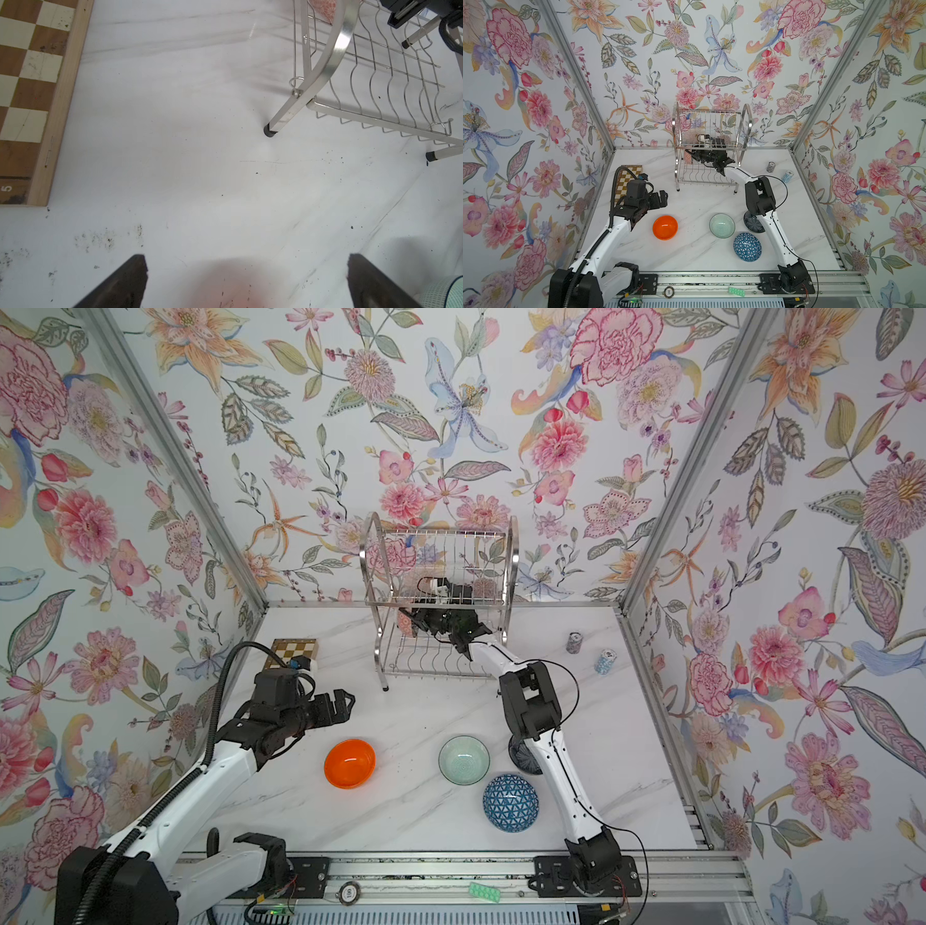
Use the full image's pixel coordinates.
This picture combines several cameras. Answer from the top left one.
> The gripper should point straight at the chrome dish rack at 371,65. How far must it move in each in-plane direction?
8.9 inches right, 1.8 inches up.
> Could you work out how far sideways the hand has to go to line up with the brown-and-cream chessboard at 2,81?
7.8 inches left.
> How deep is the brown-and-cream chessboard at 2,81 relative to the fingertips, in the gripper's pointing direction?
Around 4.3 inches.
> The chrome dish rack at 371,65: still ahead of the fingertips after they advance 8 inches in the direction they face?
Yes.
